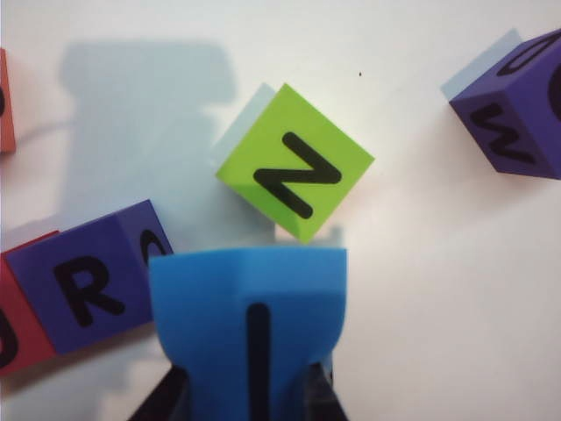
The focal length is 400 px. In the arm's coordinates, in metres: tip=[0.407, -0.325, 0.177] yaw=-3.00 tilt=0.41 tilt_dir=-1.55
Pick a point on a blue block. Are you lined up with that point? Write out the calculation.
Blue block: at (246, 316)
Going straight down, the gripper lands at: (249, 365)
Gap right in the picture ~ 0.000 m
Gap up in the picture ~ 0.012 m
Picture right, in the arm's axes = (cos(yaw), sin(yaw)) = (cos(-3.00), sin(-3.00)) = (-0.990, -0.141)
Picture up, in the arm's axes = (-sin(yaw), cos(yaw)) = (0.141, -0.990)
Move = gap right * picture right + gap up * picture up = 0.000 * (-0.990, -0.141) + 0.012 * (0.141, -0.990) = (0.002, -0.012) m
New position = tip + move = (0.407, -0.325) + (0.002, -0.012) = (0.409, -0.337) m
Length of the move = sqrt(0.002**2 + (-0.012)**2) = 0.012 m
Lined up (within 0.02 m)? 0.012 < 0.02, so yes
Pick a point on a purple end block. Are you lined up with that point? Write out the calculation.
Purple end block: at (82, 278)
Going straight down, the gripper lands at: (249, 365)
Gap right in the picture ~ -0.074 m
Gap up in the picture ~ 0.000 m
Picture right, in the arm's axes = (cos(yaw), sin(yaw)) = (cos(-3.00), sin(-3.00)) = (-0.990, -0.141)
Picture up, in the arm's axes = (-sin(yaw), cos(yaw)) = (0.141, -0.990)
Move = gap right * picture right + gap up * picture up = -0.074 * (-0.990, -0.141) + 0.000 * (0.141, -0.990) = (0.073, 0.010) m
New position = tip + move = (0.407, -0.325) + (0.073, 0.010) = (0.480, -0.315) m
Length of the move = sqrt(0.073**2 + 0.010**2) = 0.074 m
Lined up (within 0.02 m)? 0.074 >= 0.02, so no
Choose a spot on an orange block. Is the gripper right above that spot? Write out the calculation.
Orange block: at (6, 133)
Going straight down, the gripper lands at: (249, 365)
Gap right in the picture ~ -0.127 m
Gap up in the picture ~ 0.064 m
Picture right, in the arm's axes = (cos(yaw), sin(yaw)) = (cos(-3.00), sin(-3.00)) = (-0.990, -0.141)
Picture up, in the arm's axes = (-sin(yaw), cos(yaw)) = (0.141, -0.990)
Move = gap right * picture right + gap up * picture up = -0.127 * (-0.990, -0.141) + 0.064 * (0.141, -0.990) = (0.135, -0.045) m
New position = tip + move = (0.407, -0.325) + (0.135, -0.045) = (0.542, -0.370) m
Length of the move = sqrt(0.135**2 + (-0.045)**2) = 0.142 m
Lined up (within 0.02 m)? 0.142 >= 0.02, so no
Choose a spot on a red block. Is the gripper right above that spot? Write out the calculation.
Red block: at (26, 346)
Going straight down, the gripper lands at: (249, 365)
Gap right in the picture ~ -0.100 m
Gap up in the picture ~ -0.031 m (measured in the arm's xy plane; from this camera angle, the point appears above the landing spot)
Picture right, in the arm's axes = (cos(yaw), sin(yaw)) = (cos(-3.00), sin(-3.00)) = (-0.990, -0.141)
Picture up, in the arm's axes = (-sin(yaw), cos(yaw)) = (0.141, -0.990)
Move = gap right * picture right + gap up * picture up = -0.100 * (-0.990, -0.141) + (-0.031) * (0.141, -0.990) = (0.095, 0.045) m
New position = tip + move = (0.407, -0.325) + (0.095, 0.045) = (0.502, -0.280) m
Length of the move = sqrt(0.095**2 + 0.045**2) = 0.105 m
Lined up (within 0.02 m)? 0.105 >= 0.02, so no
